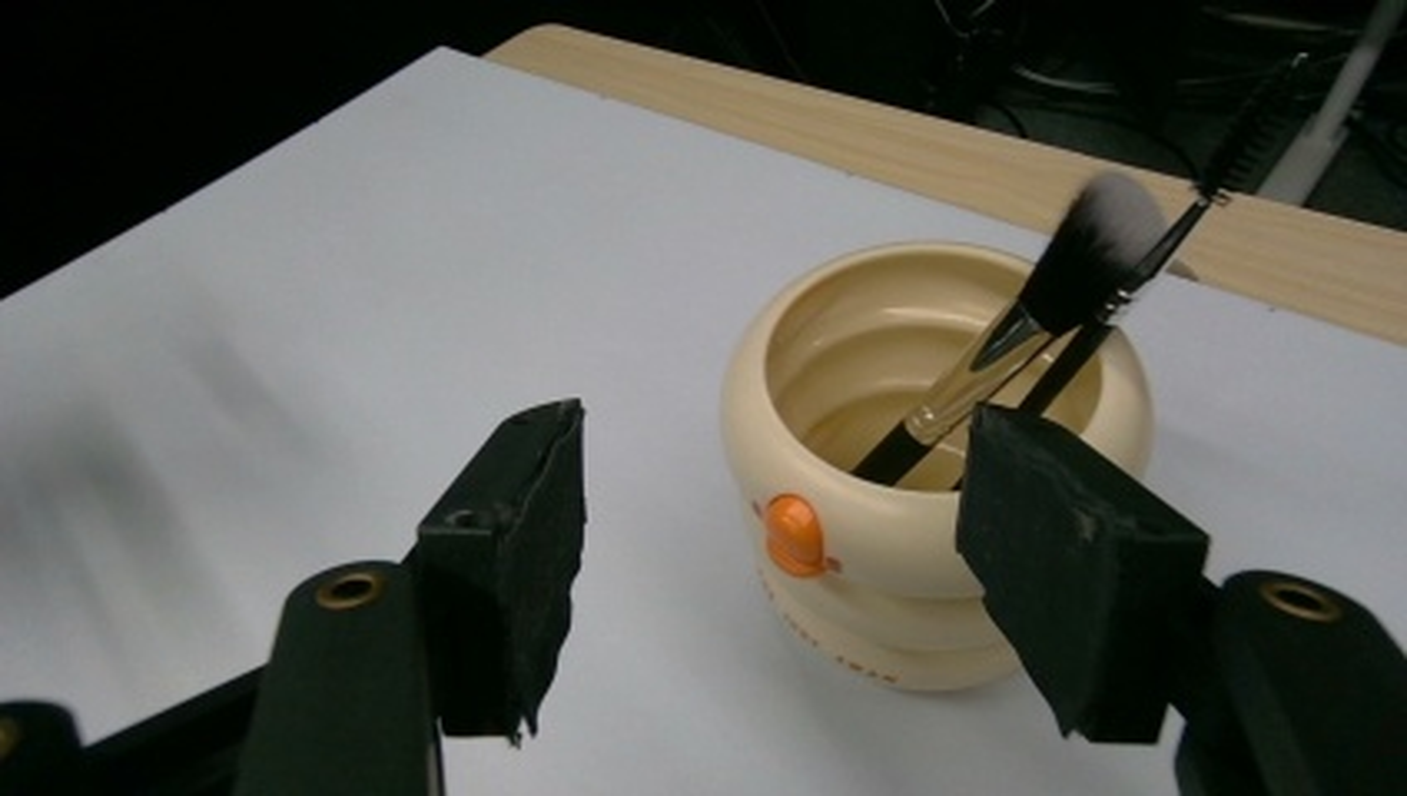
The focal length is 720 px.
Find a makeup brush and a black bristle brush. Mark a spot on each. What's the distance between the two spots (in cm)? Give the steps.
Makeup brush: pixel (1106, 233), depth ~ 15.5 cm
Black bristle brush: pixel (1046, 389), depth ~ 17.4 cm
Difference across the image ~ 3.4 cm
Depth difference = 17.4 - 15.5 = 1.9 cm
Distance = sqrt(difference across the image**2 + depth difference**2) = sqrt(3.4**2 + 1.9**2) = 3.9 cm
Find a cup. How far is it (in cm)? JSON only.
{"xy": [847, 346], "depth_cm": 21.3}
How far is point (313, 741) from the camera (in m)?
0.051
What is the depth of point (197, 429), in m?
0.354
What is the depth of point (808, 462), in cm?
16.1
